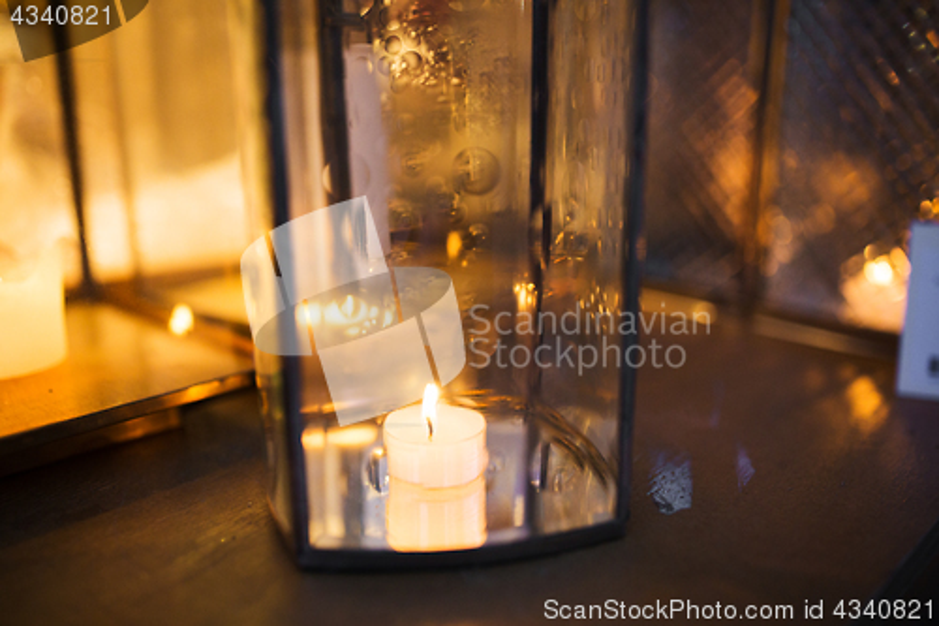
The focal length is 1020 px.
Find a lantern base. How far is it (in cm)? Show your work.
Position in the image: (470, 514)
Opposite edges: (305, 506), (616, 472)
Size in pixels = sqrt((616 - 305)^2 + (506 - 472)^2) = 313 px
Actual size ≈ 11.7 cm
Distance from the camera = focal length * actual size / size in pixels = 1020 * 11.7 / 313 = 38.1 cm
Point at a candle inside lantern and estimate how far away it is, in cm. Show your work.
Position in the image: (436, 444)
Opposite edges: (385, 437), (485, 450)
Size in pixels = sqrt((485 - 385)^2 + (450 - 437)^2) = 101 px
Actual size ≈ 3.8 cm
Distance from the camera = focal length * actual size / size in pixels = 1020 * 3.8 / 101 = 38.4 cm
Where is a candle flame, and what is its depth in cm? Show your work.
Position in the image: (431, 408)
Opposite edges: (429, 438), (431, 384)
Size in pixels = sqrt((431 - 429)^2 + (438 - 384)^2) = 54 px
Actual size ≈ 2.1 cm
Distance from the camera = focal length * actual size / size in pixels = 1020 * 2.1 / 54 = 39.7 cm
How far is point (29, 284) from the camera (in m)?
0.42
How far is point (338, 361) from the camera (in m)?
0.41
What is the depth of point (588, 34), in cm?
38.7
